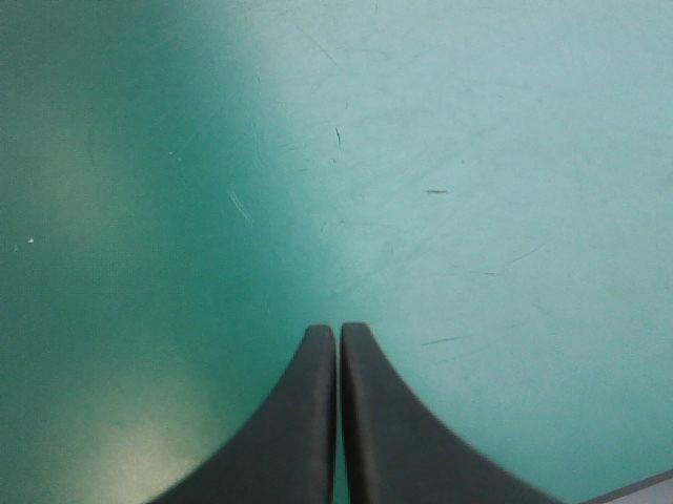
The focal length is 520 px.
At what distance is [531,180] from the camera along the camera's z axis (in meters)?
0.214

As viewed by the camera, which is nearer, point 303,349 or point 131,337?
point 303,349

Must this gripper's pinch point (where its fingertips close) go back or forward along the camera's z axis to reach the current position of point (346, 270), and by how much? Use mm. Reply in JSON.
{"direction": "forward", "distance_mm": 88}

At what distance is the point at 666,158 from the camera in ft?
0.704

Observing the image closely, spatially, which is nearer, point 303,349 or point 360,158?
point 303,349

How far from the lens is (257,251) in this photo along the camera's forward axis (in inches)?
8.31

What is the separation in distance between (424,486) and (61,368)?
18.5 cm

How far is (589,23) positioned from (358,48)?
0.102 metres

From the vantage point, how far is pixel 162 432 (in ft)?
0.642

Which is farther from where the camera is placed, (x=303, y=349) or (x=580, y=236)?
(x=580, y=236)

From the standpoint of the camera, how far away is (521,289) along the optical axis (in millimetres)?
204

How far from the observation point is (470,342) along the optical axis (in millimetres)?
200

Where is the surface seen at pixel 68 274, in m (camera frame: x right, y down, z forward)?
(-0.106, 0.020, 0.211)

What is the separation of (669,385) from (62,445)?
0.226m

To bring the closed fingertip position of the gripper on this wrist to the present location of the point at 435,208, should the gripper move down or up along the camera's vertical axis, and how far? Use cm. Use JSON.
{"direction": "up", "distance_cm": 3.9}

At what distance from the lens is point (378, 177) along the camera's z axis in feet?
0.712

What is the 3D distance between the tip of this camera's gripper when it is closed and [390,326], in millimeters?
85

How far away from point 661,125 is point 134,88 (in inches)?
8.84

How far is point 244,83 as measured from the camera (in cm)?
22.9

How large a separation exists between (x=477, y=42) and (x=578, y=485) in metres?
0.180

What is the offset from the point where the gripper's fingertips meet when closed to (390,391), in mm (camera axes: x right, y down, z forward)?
(8, -4, -34)

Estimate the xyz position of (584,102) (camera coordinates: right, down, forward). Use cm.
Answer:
(10.6, -5.2, 22.2)

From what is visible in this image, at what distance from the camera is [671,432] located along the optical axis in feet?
0.622

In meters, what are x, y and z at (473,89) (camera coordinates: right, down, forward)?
(0.061, -0.059, 0.225)
